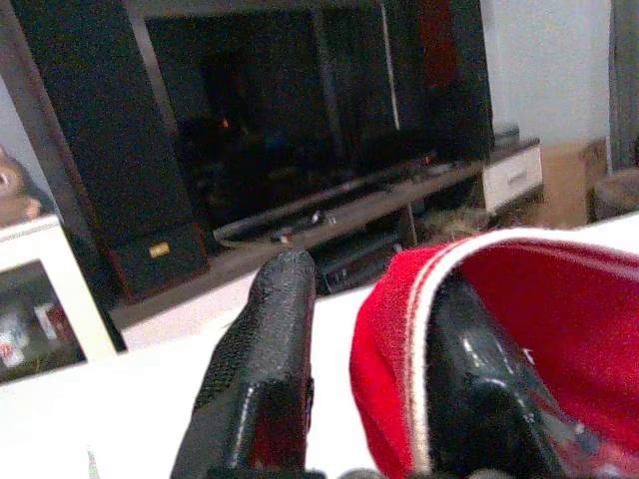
> quick q: the spot at (109, 320) under 2000mm from the cam? (Y/N)
Y
> The spot at (74, 173) from the spot at (107, 441), distance? Answer in a sentence.
A string stretched from the spot at (74, 173) to the spot at (107, 441) would measure 848mm.
> Which is closest to the camera between the spot at (74, 173) and the spot at (613, 278)? Answer in a sentence.
Between the spot at (613, 278) and the spot at (74, 173), the nearer to the camera turns out to be the spot at (613, 278).
> For this image, determine the depth of the spot at (107, 441). Answer in a sentence.
Seen from the camera, the spot at (107, 441) lies at a depth of 393mm.
> depth of the spot at (288, 240)
Answer in a sentence.
The spot at (288, 240) has a depth from the camera of 1331mm.
> depth check: the spot at (67, 312) beyond the spot at (263, 309)? (Y/N)
Y
> Measure the spot at (613, 278) to the spot at (109, 320), straight line. Answer in a sentence.
The straight-line distance between the spot at (613, 278) and the spot at (109, 320) is 1194mm.
